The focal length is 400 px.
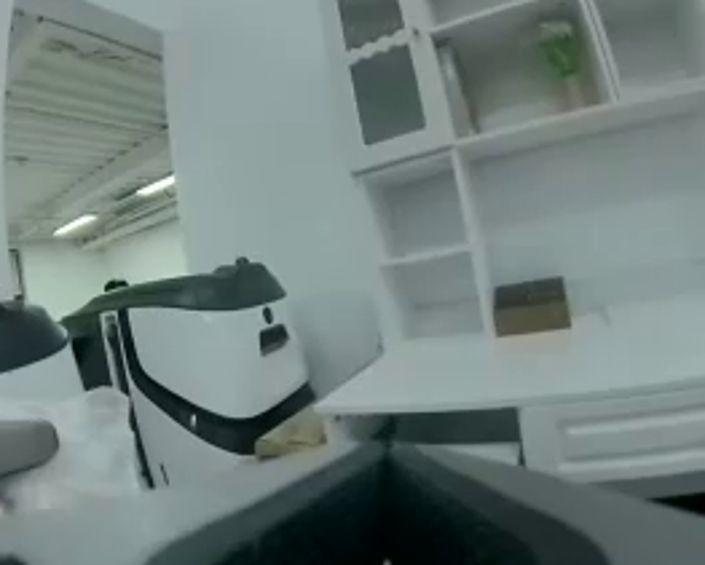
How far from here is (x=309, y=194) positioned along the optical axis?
140.7 cm

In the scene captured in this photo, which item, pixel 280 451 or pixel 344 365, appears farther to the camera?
pixel 344 365

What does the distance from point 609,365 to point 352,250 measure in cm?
90.9

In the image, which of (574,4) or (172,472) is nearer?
(574,4)

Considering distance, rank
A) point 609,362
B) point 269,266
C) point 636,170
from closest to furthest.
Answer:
point 609,362
point 636,170
point 269,266

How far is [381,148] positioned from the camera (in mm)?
997

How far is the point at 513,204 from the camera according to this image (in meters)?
1.094

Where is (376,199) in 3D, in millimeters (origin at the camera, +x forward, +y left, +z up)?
(1111, -65, 232)

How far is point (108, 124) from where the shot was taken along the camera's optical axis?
2724mm

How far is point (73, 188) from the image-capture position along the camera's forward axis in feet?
12.621

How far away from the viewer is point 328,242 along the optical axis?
1397 mm

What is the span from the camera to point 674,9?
2.372ft

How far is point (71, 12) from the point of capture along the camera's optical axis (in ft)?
4.496

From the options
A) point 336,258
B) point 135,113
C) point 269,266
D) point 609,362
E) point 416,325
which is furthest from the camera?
point 135,113

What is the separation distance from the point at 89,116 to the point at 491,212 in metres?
2.865

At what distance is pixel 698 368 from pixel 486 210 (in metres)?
0.753

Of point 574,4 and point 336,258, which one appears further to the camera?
point 336,258

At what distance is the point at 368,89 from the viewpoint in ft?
3.257

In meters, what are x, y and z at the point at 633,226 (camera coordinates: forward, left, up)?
(0.944, -0.770, 0.147)

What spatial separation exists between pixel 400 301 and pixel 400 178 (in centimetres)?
35.4

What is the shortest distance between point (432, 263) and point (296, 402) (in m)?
0.597

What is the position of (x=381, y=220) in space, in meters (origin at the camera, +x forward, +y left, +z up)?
(1.119, -0.081, 0.172)

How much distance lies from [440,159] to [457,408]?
61.5 cm
